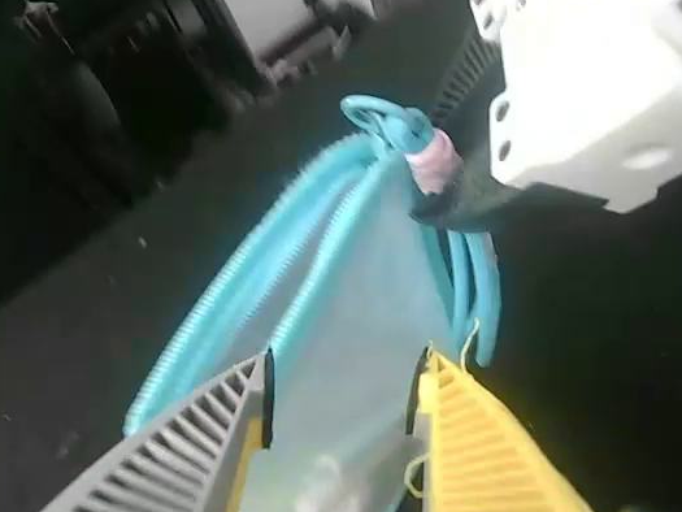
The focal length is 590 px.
<question>Range to point [226, 426]?</question>
<answer>10.9 cm</answer>
<question>Give the depth of point [559, 372] relative to the camera.</question>
<answer>35.0 cm</answer>
<question>I wonder if point [565, 447] is further away from the camera than point [541, 251]. Yes or no?</question>
<answer>no</answer>
<question>Which one's nearer, point [227, 389] or point [587, 221]?</question>
<answer>point [227, 389]</answer>
